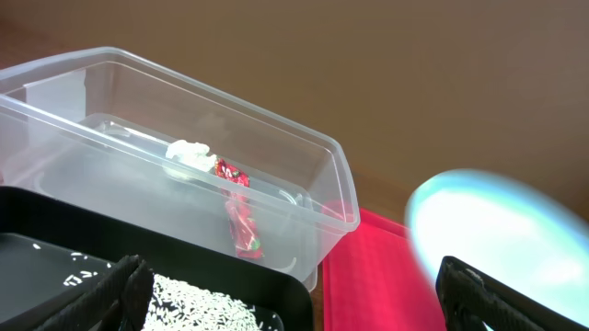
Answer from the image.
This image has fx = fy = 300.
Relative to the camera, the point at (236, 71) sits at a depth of 56.2 cm.
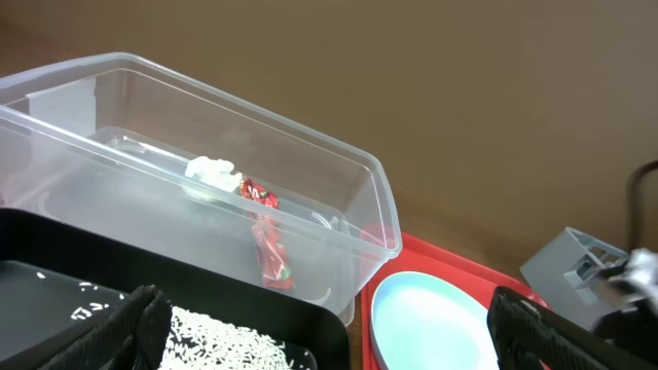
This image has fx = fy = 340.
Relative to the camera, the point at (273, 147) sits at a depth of 40.1 cm.
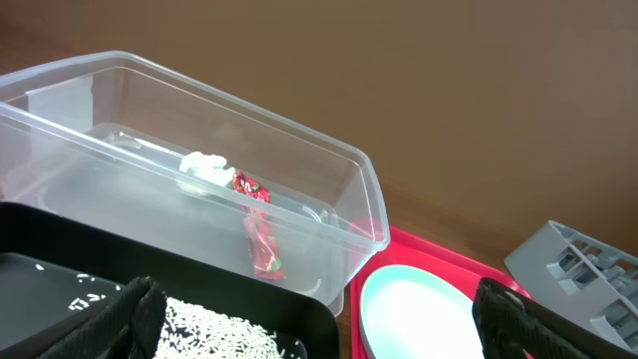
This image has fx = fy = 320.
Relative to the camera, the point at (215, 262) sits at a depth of 26.9 cm.
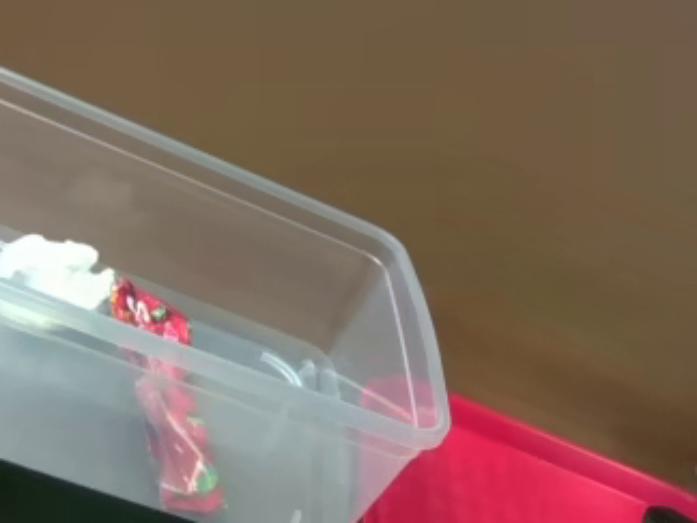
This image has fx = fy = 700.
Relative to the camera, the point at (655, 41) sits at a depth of 56.5 cm.
